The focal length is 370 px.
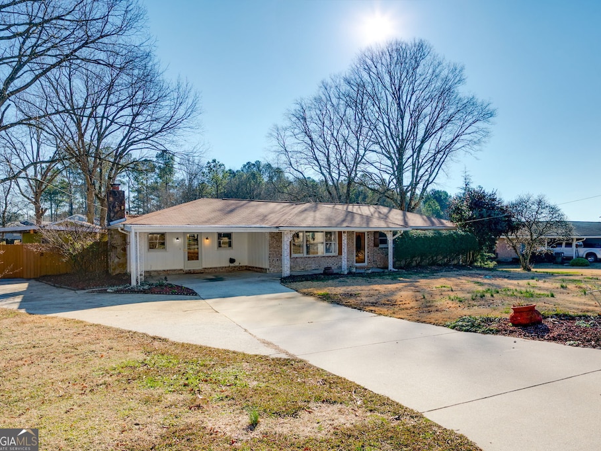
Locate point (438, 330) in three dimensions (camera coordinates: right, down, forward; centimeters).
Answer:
(265, 203, 708)

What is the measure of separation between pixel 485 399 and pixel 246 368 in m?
2.93

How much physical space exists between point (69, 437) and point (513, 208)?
80.5 ft

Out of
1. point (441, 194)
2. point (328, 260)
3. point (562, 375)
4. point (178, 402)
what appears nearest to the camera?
point (178, 402)

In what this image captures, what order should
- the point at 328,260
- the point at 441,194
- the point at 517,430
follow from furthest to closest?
the point at 441,194 > the point at 328,260 > the point at 517,430

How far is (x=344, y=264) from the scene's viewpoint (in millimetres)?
17704

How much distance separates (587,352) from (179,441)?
589 centimetres

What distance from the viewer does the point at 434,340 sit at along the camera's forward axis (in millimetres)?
6406

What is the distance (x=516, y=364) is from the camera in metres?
5.10

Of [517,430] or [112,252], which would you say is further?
[112,252]

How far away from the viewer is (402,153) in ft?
108

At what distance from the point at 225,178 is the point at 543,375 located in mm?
37408

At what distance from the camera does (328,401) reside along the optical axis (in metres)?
3.94

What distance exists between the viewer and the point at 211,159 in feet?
141

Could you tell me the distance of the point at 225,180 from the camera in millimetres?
39174

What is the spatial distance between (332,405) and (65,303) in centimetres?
955

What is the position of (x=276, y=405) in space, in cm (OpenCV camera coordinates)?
(-25, 184, 379)

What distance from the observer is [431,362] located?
5307 millimetres

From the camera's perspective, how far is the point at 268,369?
196 inches

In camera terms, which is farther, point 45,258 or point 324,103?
point 324,103

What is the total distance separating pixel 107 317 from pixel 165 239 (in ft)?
28.9

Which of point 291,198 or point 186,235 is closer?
point 186,235

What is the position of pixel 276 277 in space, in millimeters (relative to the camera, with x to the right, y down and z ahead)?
(-997, 2191, 15725)
